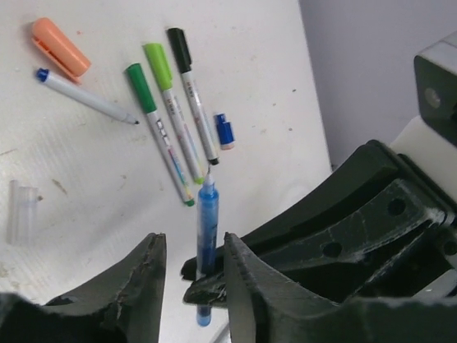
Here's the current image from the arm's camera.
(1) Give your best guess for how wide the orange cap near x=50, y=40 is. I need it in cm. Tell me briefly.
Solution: The orange cap near x=50, y=40 is approximately 1.7 cm in width.
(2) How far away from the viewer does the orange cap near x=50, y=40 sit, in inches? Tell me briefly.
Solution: The distance between the lens and the orange cap near x=50, y=40 is 8.2 in.
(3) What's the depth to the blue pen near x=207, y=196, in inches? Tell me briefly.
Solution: Measured from the camera, the blue pen near x=207, y=196 is 5.4 in away.
